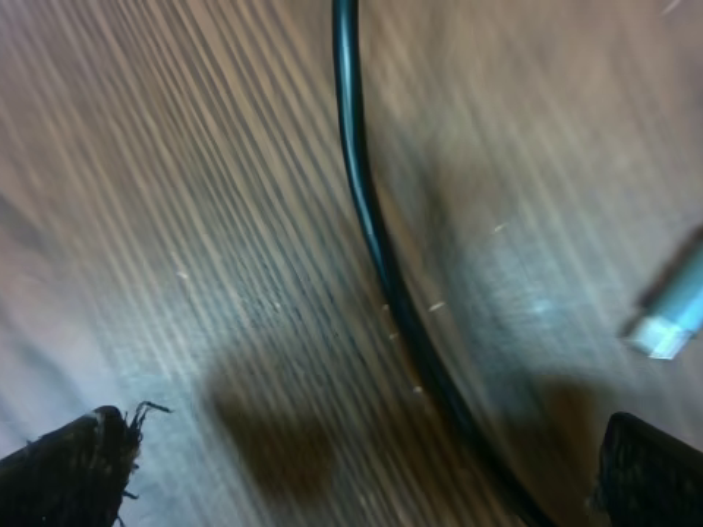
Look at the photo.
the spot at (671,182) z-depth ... 4.0 inches
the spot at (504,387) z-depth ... 4.2 inches
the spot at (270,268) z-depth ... 4.5 inches
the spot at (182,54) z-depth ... 4.7 inches
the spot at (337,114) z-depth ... 4.4 inches
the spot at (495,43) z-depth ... 4.2 inches
